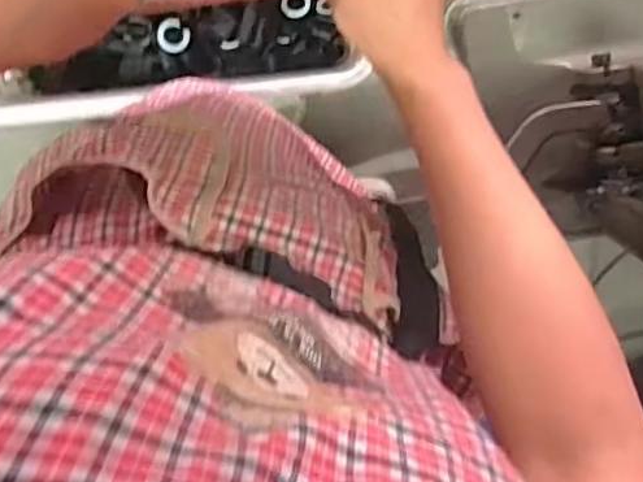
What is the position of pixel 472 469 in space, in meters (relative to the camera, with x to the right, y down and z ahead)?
(0.052, 0.076, 0.268)

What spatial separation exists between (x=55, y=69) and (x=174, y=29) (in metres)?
0.20

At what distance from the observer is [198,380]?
25.3 cm

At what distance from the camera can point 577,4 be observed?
1.17m

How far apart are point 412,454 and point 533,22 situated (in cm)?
105.6

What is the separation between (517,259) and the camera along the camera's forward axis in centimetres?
36.6

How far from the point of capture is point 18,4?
296 millimetres

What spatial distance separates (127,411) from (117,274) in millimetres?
84

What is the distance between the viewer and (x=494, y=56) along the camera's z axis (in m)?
1.21

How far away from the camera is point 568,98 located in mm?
1169

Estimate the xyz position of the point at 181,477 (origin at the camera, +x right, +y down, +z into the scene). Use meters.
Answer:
(-0.035, 0.059, 0.211)

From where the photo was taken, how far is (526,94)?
1203 millimetres

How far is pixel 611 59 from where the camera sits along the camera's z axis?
1111mm

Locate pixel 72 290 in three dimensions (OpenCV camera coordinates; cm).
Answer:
(-8.4, 1.5, 27.5)

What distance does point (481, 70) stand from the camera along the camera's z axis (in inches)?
47.91
